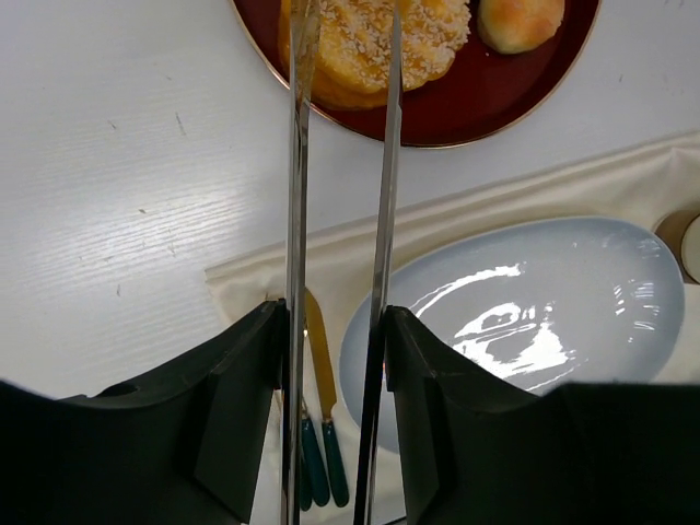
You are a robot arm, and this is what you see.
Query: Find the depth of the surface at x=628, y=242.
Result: 37.0 centimetres
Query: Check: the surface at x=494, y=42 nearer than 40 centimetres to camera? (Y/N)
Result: Y
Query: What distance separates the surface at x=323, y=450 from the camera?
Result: 36.4 centimetres
